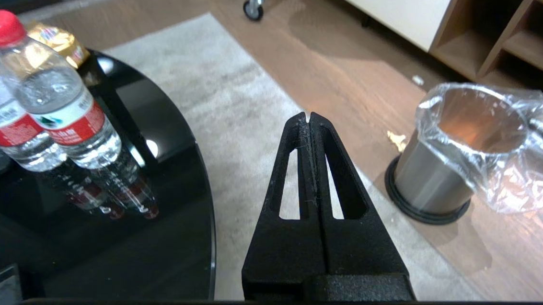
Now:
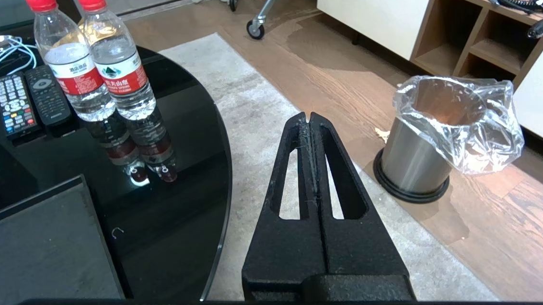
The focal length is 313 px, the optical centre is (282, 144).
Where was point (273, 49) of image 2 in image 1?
[274, 33]
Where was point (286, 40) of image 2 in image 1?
[287, 22]
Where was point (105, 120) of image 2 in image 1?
[58, 168]
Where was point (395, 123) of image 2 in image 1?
[415, 139]
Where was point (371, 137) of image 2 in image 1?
[382, 142]
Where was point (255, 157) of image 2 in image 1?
[252, 167]
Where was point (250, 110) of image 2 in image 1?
[247, 109]
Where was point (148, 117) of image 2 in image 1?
[113, 161]
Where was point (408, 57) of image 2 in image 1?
[427, 47]
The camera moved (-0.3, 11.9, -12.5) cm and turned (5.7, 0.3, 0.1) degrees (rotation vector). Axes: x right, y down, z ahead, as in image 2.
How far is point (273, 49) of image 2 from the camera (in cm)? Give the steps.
In image 1: (274, 33)
Lens distortion: small
With the camera's turn undone = (274, 33) rotated by (-5.7, -0.3, -0.1) degrees = (272, 67)
Shift in y = 67 - 49 = 18 px
Pixels from centre = 67 - 144 = -77 px
Depth = (focal length × move down - pixels from centre × move ahead) / shift = (313 × 11.9 - (-77) × (-12.5)) / 18 = (3724.7 - 962.5) / 18 = 2762.2 / 18 = 153.5 cm
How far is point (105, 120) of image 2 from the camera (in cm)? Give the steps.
In image 1: (58, 168)
Lens distortion: small
With the camera's turn undone = (58, 168) rotated by (-5.7, -0.3, -0.1) degrees = (53, 200)
Shift in y = 200 - 120 = 80 px
Pixels from centre = 200 - 144 = 56 px
Depth = (focal length × move down - pixels from centre × move ahead) / shift = (313 × 11.9 - 56 × (-12.5)) / 80 = (3724.7 - (-700)) / 80 = 4424.7 / 80 = 55.3 cm
